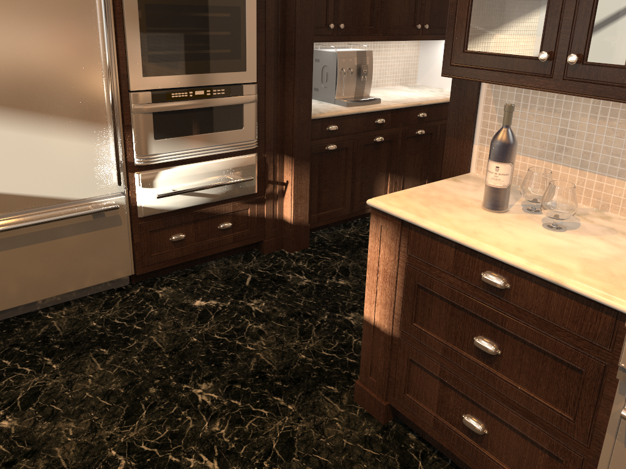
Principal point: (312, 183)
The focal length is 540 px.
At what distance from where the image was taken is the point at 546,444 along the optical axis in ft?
5.21

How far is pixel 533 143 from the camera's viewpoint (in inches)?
83.0

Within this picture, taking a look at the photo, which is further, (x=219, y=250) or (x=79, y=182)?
(x=219, y=250)

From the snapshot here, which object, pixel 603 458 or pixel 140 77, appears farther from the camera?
pixel 140 77

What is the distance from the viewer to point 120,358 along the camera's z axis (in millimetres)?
2494

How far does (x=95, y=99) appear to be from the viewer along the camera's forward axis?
266 cm

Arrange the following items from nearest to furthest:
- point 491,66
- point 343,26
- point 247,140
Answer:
1. point 491,66
2. point 247,140
3. point 343,26

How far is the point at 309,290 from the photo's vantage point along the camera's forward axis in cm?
314

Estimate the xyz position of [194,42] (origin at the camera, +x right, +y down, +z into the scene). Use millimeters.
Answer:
(-637, -757, 2892)

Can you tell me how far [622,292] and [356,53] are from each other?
2819mm

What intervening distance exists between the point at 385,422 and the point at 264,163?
1758 millimetres

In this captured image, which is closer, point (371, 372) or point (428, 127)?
point (371, 372)

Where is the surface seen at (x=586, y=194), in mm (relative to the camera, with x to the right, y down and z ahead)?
(1003, 40, 1979)

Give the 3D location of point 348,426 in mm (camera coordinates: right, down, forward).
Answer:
(141, 962, 2135)

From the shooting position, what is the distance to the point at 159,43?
2776mm

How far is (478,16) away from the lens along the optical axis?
1874 mm

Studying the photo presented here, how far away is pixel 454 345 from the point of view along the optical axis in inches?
71.7

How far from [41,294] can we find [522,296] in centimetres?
233

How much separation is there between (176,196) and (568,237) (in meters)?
2.08

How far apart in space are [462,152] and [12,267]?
7.23ft

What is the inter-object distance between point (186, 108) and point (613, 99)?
2081 millimetres

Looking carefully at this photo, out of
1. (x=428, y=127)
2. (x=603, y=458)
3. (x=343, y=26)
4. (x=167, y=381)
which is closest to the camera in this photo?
(x=603, y=458)

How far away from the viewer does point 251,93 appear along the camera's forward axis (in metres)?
3.18
